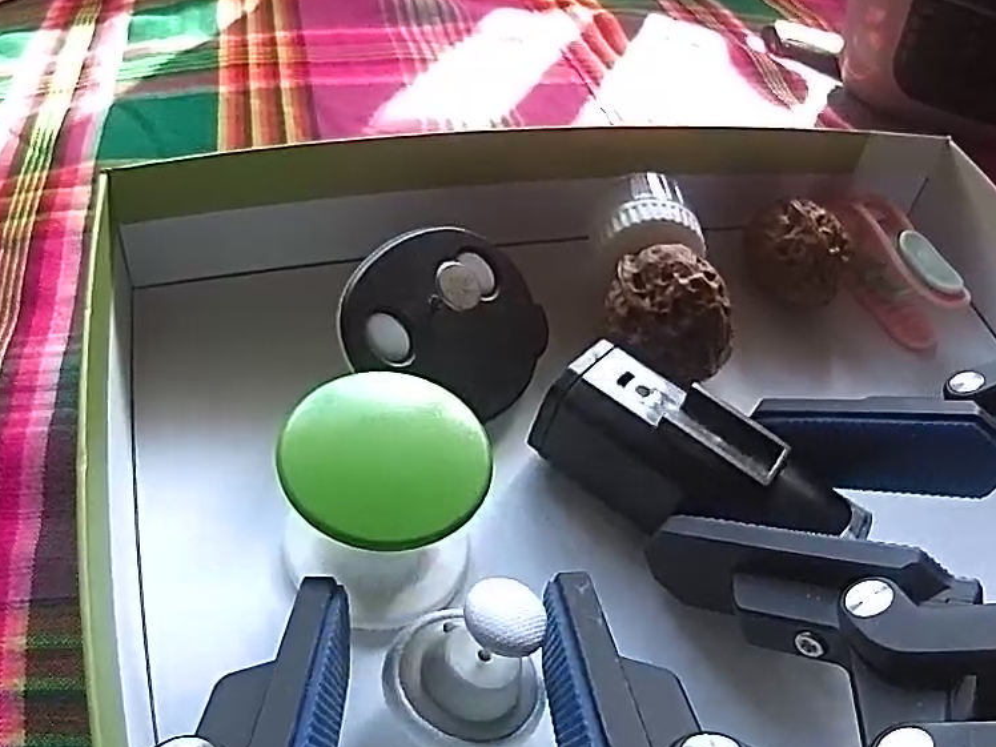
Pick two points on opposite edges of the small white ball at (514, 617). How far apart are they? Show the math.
Physical size: about 1.1 cm
Endpoints: (464, 617), (545, 617)
Size in pixels = 545 - 464 = 81 px
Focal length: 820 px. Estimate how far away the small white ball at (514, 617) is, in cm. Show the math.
Depth = focal length * physical size / size in pixels = 820 * 1.1 / 81 = 11.1 cm
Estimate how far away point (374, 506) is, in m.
0.119
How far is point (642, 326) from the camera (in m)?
0.167
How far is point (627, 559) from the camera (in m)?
0.153
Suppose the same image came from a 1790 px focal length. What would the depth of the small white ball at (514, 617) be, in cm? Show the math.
Depth = focal length * physical size / size in pixels = 1790 * 1.1 / 81 = 24.3 cm
